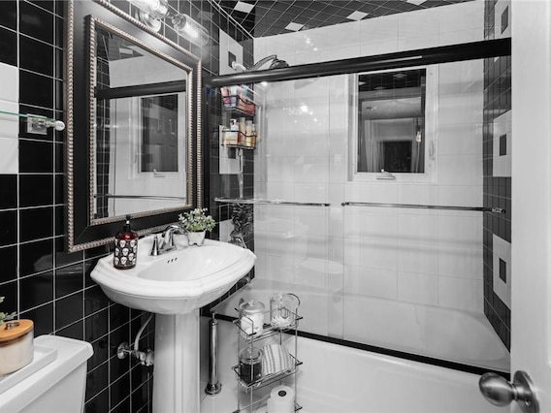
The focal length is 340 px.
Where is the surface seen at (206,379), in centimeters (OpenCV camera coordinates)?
(-43, 107, 208)

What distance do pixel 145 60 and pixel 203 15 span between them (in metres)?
0.77

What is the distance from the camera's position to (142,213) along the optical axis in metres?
1.59

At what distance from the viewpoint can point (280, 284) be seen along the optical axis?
242 cm

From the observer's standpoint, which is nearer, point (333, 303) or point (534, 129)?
point (534, 129)

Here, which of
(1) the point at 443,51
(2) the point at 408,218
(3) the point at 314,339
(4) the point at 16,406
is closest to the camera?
(4) the point at 16,406

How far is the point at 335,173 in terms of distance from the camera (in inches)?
93.2

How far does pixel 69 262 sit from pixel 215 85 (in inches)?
51.0

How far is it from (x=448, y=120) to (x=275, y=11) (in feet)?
4.63

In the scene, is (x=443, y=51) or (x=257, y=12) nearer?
(x=443, y=51)

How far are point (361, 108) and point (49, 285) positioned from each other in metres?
2.11

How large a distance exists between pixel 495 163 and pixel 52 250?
7.54 ft

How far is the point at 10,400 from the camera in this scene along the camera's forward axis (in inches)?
29.4

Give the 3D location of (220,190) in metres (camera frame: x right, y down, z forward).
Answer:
(-0.36, -0.11, 2.22)

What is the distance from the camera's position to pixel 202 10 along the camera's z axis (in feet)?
6.94

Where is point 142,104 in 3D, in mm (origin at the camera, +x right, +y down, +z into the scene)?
(-631, -484, 1582)

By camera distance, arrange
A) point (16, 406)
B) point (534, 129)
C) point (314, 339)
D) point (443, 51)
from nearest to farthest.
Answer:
point (534, 129), point (16, 406), point (443, 51), point (314, 339)

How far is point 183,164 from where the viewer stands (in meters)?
1.90

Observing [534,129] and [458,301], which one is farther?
[458,301]

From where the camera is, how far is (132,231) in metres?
1.41

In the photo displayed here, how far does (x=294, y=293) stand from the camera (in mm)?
2379

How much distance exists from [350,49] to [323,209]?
1231 millimetres

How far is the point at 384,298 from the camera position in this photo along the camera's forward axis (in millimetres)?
2378
